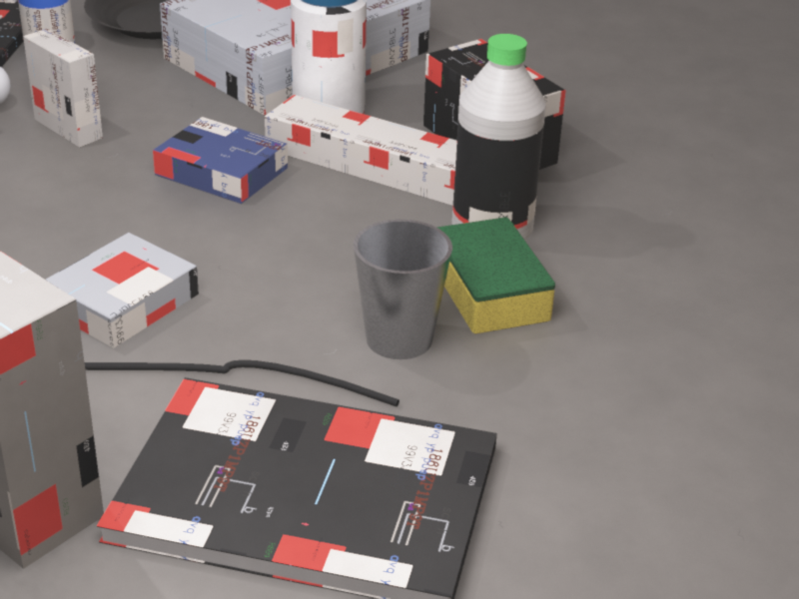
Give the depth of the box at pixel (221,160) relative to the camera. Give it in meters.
1.190 m
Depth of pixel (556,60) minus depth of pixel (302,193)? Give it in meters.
0.235 m
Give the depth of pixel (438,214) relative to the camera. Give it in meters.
1.179 m
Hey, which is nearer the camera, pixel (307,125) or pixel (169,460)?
Pixel (169,460)
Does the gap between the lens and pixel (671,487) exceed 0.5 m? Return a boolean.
True
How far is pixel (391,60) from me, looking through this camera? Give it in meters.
1.406 m
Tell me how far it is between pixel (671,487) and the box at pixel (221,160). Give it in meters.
0.502 m
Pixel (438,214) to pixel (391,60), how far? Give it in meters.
0.288 m
